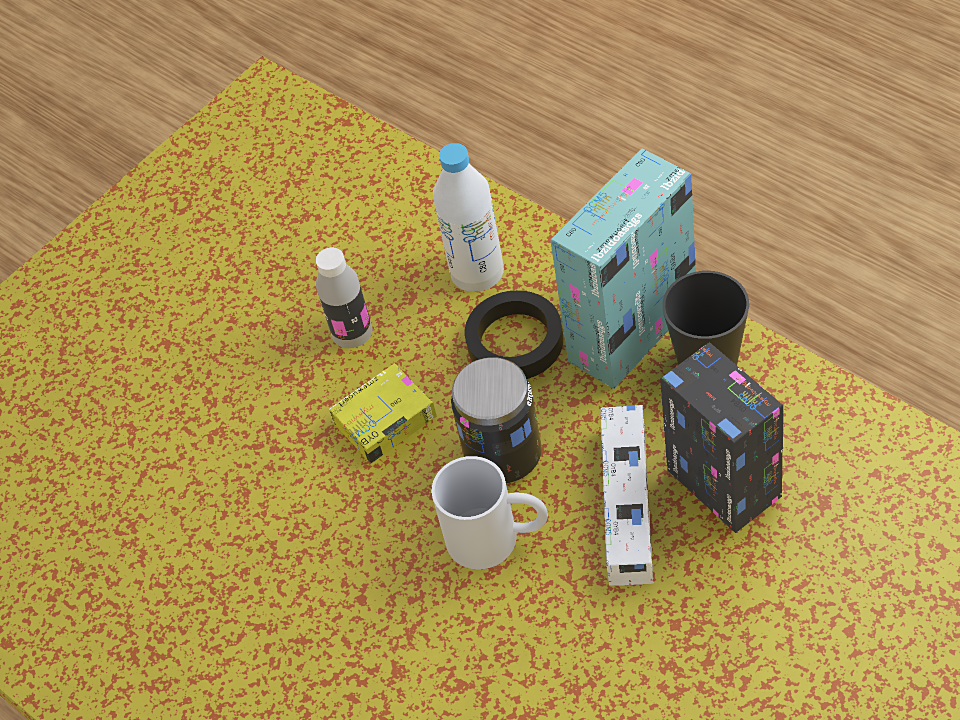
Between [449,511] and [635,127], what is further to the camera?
[635,127]

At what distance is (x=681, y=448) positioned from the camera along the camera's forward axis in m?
1.740

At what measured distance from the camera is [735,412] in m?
1.645

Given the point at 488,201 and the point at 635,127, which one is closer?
the point at 488,201

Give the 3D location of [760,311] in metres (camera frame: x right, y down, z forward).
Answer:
(0.443, -0.077, 2.791)

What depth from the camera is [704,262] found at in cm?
286.4

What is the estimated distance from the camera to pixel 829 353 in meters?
2.726

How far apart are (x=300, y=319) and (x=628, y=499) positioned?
1.519 feet

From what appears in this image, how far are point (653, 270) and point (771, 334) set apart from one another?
17.1 centimetres

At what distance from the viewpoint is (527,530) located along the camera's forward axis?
1.758 metres

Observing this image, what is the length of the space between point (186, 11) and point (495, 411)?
189.7 cm

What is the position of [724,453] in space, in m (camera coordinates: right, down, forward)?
(0.229, 0.088, 1.657)

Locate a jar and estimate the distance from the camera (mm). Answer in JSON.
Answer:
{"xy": [497, 416], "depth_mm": 1729}

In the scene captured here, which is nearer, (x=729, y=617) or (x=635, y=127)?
(x=729, y=617)

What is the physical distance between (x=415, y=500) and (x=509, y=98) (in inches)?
57.24

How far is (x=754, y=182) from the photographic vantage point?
2951 millimetres

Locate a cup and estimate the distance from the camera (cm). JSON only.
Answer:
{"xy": [706, 313], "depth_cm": 186.7}

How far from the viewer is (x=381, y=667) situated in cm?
171.7

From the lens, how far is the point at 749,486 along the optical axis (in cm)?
170.7
